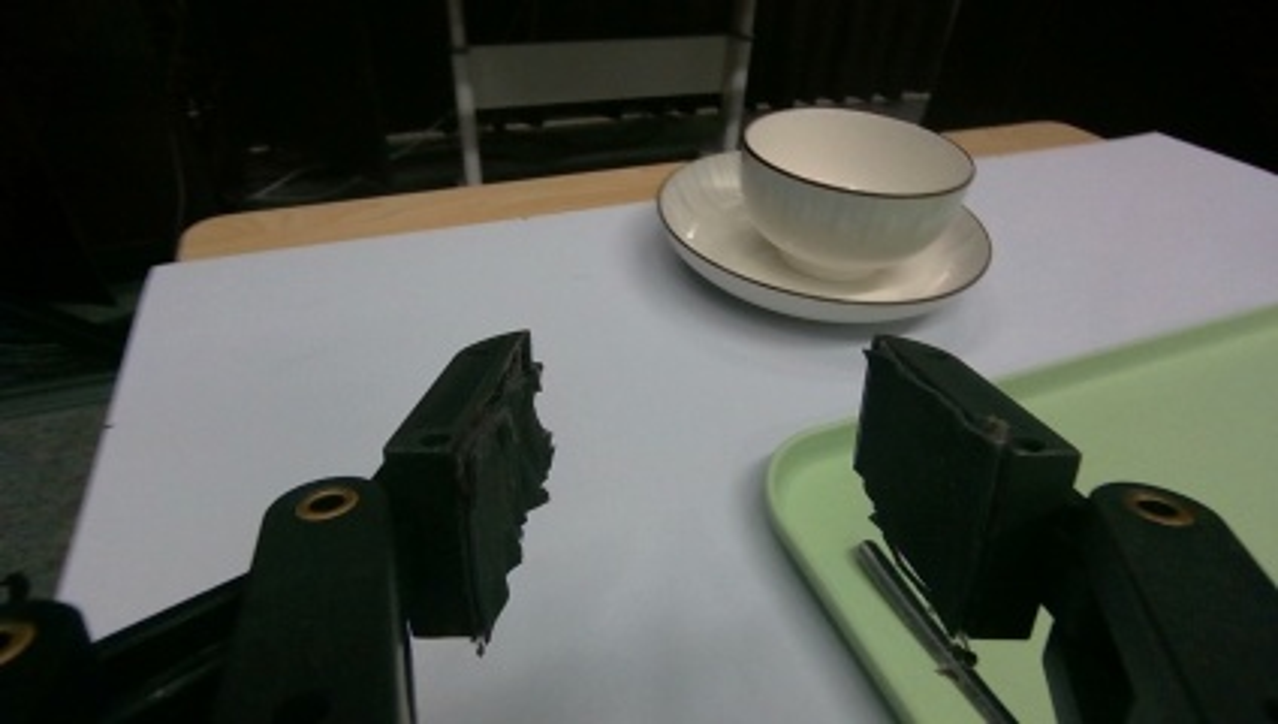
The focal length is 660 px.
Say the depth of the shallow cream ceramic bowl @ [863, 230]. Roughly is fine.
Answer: 30 cm
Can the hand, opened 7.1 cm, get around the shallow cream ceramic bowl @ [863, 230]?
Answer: No
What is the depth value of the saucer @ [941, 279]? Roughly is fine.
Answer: 34 cm
